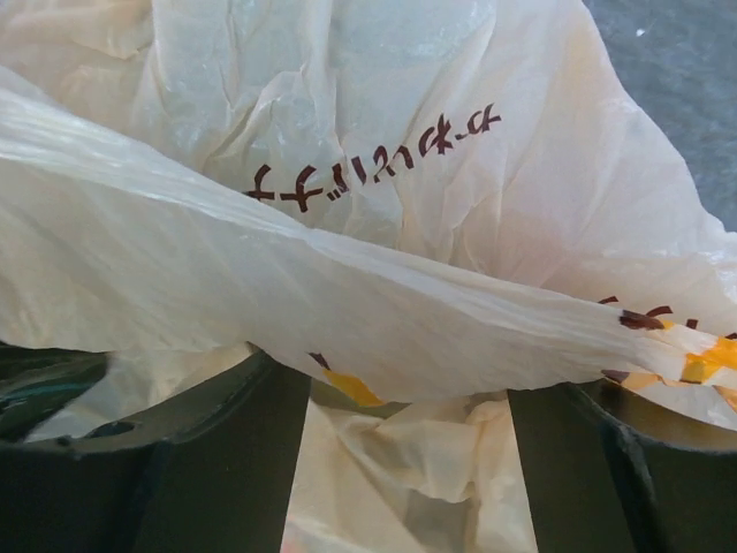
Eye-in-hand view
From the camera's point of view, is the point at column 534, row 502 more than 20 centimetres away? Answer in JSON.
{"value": false}
